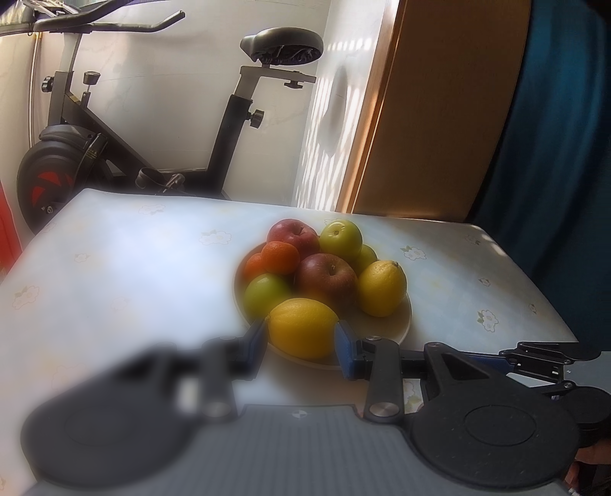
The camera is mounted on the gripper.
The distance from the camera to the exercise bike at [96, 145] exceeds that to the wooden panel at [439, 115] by 7 in.
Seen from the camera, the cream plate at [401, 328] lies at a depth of 11 in.
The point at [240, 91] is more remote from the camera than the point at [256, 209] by 7 in.
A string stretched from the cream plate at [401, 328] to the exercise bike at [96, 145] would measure 34 in.
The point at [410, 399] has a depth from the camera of 9 in.
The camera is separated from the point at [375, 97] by 17 in.
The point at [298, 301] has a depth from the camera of 9 in.
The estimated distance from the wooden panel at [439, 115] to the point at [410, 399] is 19 in.
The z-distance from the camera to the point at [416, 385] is 10 in.
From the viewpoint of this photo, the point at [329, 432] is 2 in away.
